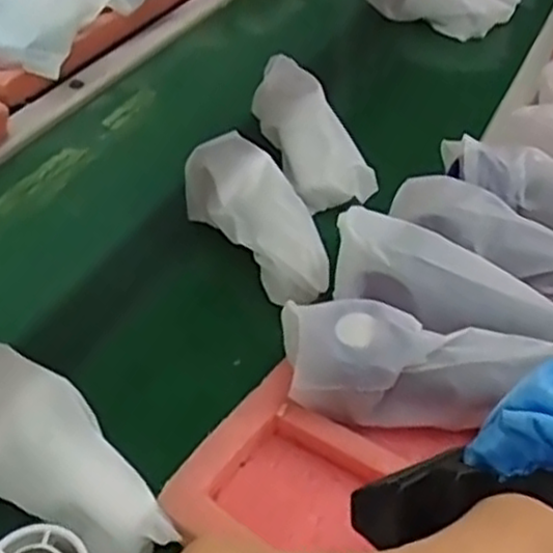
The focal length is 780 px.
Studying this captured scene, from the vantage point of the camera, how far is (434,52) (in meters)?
0.983

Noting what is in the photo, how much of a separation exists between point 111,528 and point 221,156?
0.334 metres

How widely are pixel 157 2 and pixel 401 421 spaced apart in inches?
26.64

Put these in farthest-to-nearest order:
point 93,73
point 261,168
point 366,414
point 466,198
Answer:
point 93,73
point 261,168
point 466,198
point 366,414

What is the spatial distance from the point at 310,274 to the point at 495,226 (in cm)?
13.5

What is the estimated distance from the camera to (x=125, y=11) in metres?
0.903

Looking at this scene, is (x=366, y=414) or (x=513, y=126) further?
(x=513, y=126)

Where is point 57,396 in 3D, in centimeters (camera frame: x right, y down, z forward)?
(-12.8, 7.0, 46.8)

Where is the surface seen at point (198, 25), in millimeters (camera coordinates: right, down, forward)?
(-106, -342, 1055)

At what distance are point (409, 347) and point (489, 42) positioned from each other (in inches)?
24.39

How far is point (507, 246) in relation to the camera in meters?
0.544

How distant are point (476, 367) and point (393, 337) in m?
0.050

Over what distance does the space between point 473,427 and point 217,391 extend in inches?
7.95

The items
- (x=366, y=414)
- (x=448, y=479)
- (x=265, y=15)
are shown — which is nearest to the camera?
(x=448, y=479)

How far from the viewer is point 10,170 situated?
2.748ft

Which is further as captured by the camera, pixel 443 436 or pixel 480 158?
pixel 480 158

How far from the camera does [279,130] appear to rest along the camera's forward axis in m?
0.723

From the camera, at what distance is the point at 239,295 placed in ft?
2.050

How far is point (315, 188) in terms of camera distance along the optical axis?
26.40 inches

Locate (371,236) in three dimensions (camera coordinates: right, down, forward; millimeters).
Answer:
(64, -27, 520)

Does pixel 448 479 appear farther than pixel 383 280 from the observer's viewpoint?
No

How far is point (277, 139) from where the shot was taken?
0.736m

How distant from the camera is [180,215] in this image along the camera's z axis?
67.8 cm
